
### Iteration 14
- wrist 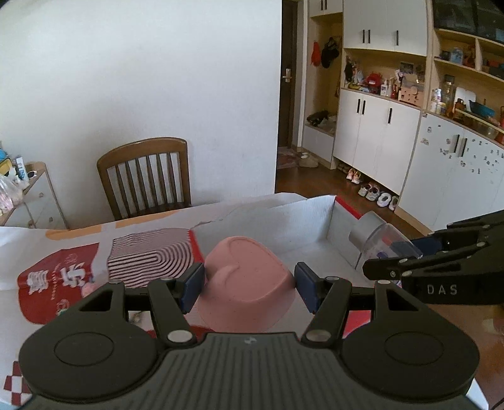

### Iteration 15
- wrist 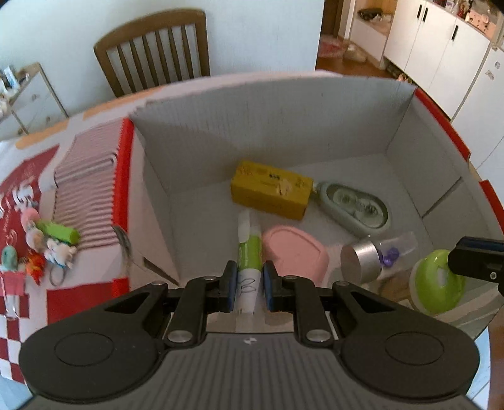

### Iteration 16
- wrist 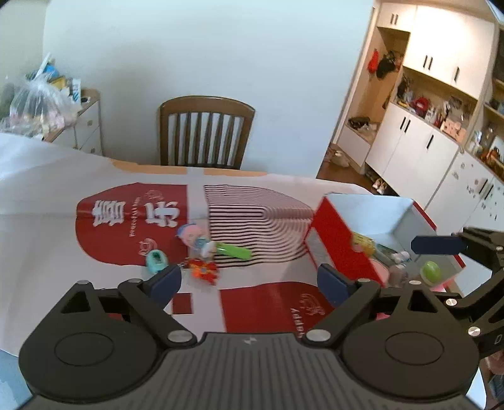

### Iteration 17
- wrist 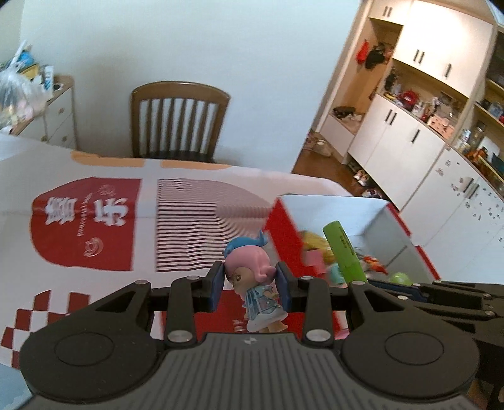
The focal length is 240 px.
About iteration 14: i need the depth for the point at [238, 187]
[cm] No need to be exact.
141cm
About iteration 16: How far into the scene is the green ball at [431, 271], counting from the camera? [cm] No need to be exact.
33cm
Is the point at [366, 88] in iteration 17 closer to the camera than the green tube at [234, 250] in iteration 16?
no
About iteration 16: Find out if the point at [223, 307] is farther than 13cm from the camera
yes
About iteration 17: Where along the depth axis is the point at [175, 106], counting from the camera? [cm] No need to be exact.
101cm
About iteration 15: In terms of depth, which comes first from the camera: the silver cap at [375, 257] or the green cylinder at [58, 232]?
the silver cap
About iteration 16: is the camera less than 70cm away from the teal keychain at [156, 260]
yes
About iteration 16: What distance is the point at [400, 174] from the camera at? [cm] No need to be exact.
205cm
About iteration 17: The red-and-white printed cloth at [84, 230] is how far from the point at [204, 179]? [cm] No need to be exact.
27cm
